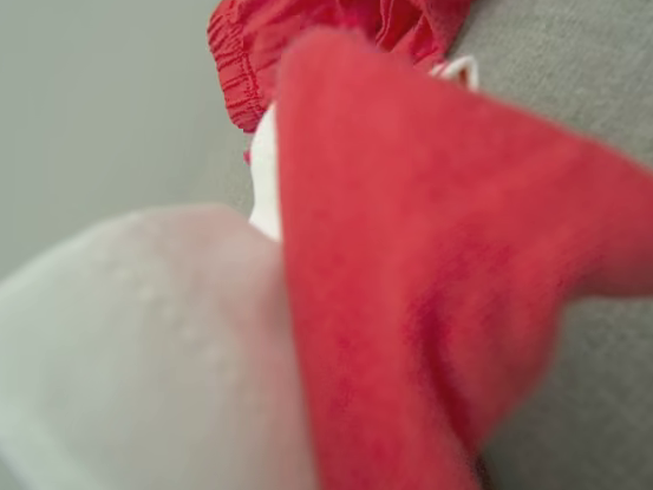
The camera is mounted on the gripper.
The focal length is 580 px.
The spot at pixel (616, 335) and the spot at pixel (569, 66): which of them is farther from the lens? the spot at pixel (569, 66)
State how much farther from the camera the spot at pixel (6, 21) is than the spot at pixel (451, 7). Round it. 41 cm
the spot at pixel (591, 32) or the spot at pixel (158, 65) nearer to camera the spot at pixel (591, 32)
I want to know how far the spot at pixel (26, 111) is from the camera. Round it. 63 cm
